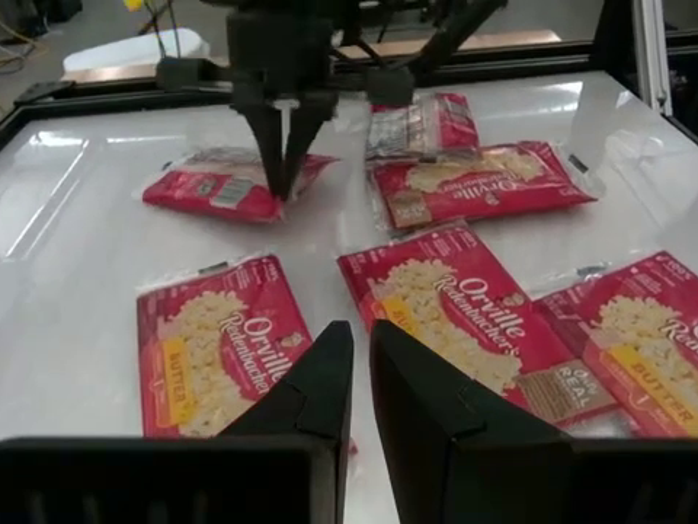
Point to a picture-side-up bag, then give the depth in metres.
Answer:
[226, 342], 0.292 metres

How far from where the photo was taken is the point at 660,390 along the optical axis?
0.852ft

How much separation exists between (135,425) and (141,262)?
0.147 meters

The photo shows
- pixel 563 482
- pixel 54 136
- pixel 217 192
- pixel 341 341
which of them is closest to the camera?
pixel 563 482

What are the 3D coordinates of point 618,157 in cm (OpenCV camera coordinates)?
(24.4, -9.4, 44.2)

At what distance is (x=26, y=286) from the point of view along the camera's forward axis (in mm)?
357

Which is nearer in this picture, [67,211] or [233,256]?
[233,256]

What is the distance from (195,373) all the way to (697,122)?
69.1cm

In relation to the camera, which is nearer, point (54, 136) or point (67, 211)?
point (67, 211)

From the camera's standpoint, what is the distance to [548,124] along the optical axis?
0.496m

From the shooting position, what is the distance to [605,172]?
42.7 cm

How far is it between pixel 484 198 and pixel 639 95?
0.945 feet

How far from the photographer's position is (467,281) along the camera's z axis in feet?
1.043

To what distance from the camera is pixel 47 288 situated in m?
0.353

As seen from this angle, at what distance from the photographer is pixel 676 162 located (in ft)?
1.414

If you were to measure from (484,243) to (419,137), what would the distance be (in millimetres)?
132

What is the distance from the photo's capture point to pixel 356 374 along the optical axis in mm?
288

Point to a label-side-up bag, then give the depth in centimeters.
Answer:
(214, 189), 40.5 centimeters

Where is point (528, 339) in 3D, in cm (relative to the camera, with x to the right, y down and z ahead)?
(10.4, 4.6, 28.2)
